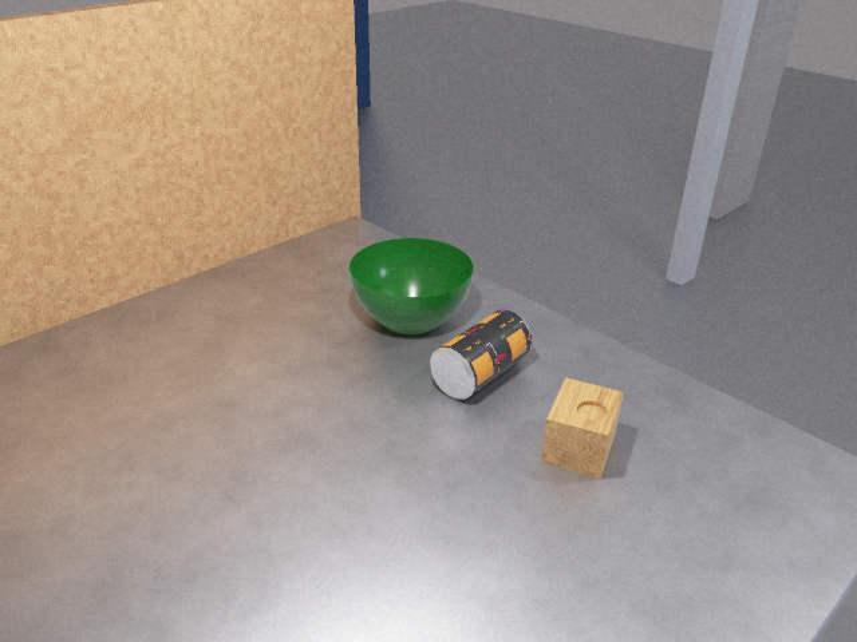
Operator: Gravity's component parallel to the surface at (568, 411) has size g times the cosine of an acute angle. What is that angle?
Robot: 90 deg
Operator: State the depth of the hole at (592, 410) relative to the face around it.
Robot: 0.6 centimeters
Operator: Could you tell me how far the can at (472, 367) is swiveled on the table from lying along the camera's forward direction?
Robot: 41 deg
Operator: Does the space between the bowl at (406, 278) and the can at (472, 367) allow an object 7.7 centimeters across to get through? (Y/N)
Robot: N
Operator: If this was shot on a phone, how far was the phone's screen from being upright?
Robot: 32 deg
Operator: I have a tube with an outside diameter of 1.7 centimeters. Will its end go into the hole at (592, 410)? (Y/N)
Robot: Y
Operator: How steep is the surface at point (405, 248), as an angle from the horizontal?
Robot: 82 deg
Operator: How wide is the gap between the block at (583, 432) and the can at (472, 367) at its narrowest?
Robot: 8.5 centimeters
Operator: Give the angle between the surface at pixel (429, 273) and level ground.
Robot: 61 deg
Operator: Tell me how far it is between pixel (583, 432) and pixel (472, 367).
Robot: 15.2 centimeters
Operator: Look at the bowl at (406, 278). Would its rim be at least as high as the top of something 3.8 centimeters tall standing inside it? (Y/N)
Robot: Y
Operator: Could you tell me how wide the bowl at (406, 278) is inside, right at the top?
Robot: 16.0 centimeters
